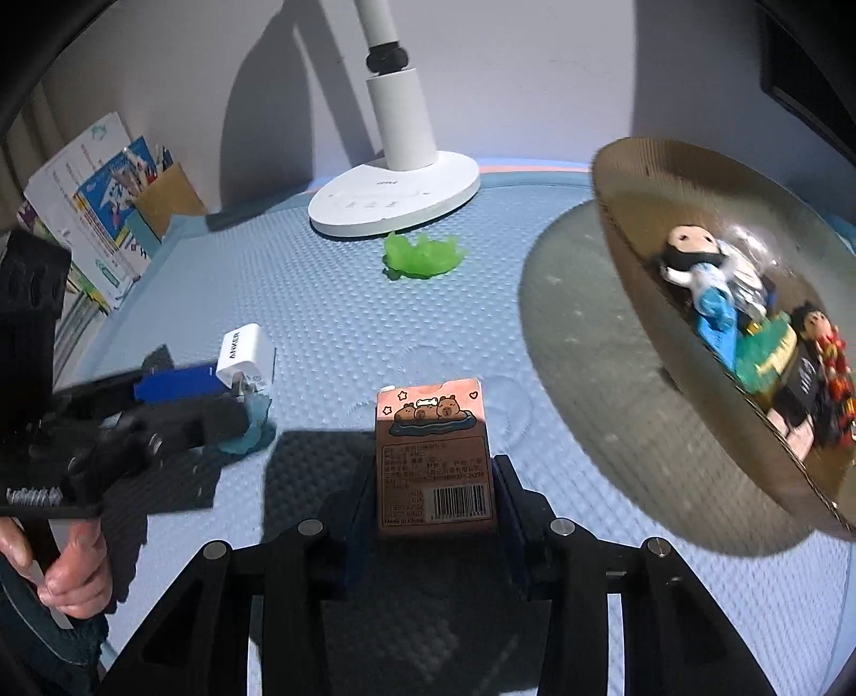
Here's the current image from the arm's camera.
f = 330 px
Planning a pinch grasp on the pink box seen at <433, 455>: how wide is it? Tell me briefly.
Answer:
I'd estimate 1.5 inches.
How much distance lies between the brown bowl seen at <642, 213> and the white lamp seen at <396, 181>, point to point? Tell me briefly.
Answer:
Approximately 7.8 inches.
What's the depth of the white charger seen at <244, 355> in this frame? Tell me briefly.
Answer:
6.0 inches.
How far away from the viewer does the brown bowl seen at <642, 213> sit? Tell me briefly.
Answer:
It's 5.9 inches away.
